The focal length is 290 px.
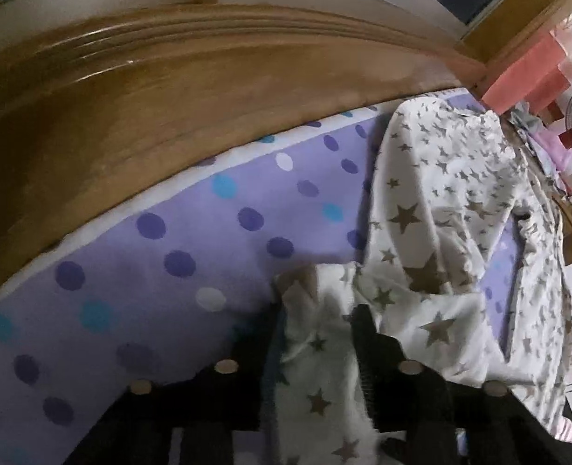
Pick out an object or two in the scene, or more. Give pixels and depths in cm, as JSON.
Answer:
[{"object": "purple dotted sheet", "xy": [171, 261], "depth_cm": 10.5}, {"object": "wooden headboard", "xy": [143, 112], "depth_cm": 8.2}, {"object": "star-print cloth", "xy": [442, 224], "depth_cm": 18.1}]

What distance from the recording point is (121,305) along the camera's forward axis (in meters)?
0.089

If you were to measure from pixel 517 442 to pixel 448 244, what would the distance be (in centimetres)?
13.5

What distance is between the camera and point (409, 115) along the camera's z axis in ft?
0.802

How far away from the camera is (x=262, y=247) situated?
0.125 metres

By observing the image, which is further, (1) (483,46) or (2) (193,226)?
(1) (483,46)

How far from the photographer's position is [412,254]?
15.6 cm

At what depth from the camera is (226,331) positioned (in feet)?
0.339

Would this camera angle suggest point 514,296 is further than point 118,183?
Yes

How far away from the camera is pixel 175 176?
12.1cm

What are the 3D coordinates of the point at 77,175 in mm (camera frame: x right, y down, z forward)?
(-71, -19, 76)

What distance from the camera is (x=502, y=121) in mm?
648

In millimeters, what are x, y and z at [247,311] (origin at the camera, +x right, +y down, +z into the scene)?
(-16, 31, 110)

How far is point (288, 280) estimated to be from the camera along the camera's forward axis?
0.121m

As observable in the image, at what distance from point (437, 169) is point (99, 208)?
0.258 meters

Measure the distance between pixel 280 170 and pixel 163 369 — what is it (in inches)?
4.28

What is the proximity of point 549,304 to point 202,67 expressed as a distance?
0.437 m
